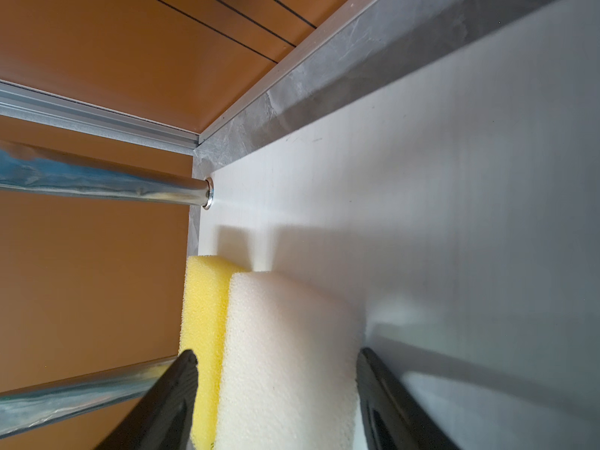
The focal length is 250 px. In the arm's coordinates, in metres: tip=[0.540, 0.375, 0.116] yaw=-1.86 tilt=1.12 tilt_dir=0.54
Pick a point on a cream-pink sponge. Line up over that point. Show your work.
Cream-pink sponge: pixel (287, 350)
Going straight down, the gripper lands at: (283, 359)
Error right in the picture: about 0.002 m
Error up in the picture: about 0.004 m
Picture right, in the arm's axes = (cos(yaw), sin(yaw)) = (cos(-1.86), sin(-1.86)) = (-0.285, -0.958)
Picture up, in the arm's axes = (-sin(yaw), cos(yaw)) = (0.958, -0.285)
Move = error right * picture right + error up * picture up = 0.002 * (-0.285, -0.958) + 0.004 * (0.958, -0.285) = (0.003, -0.003) m
New position = tip + move = (0.540, 0.375) + (0.003, -0.003) = (0.543, 0.372) m
Distance to move = sqrt(0.003^2 + (-0.003)^2) = 0.004 m
Lined up already (within 0.02 m)? 0.004 < 0.02, so yes
